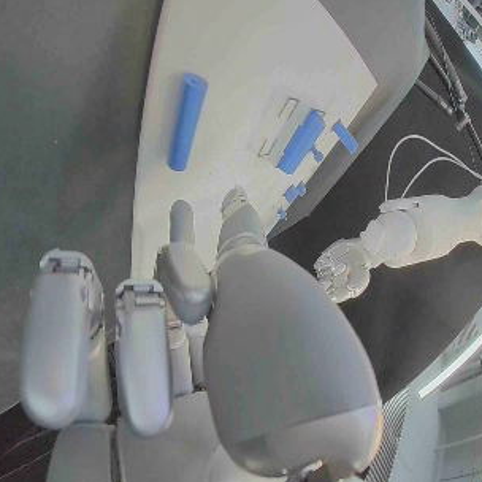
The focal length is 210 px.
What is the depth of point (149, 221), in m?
0.18
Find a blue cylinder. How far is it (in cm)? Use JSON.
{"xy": [194, 87], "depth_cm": 9.3}
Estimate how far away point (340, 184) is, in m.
0.72
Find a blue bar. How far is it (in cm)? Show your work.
Position in the image: (305, 137)
Opposite edges: (282, 171), (319, 116)
Size in pixels = sqrt((319 - 282)**2 + (171 - 116)**2) = 66 px
Actual size ~ 6.1 cm
Depth = focal length * actual size / size in pixels = 210 * 6.1 / 66 = 19.4 cm
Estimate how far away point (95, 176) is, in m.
0.11
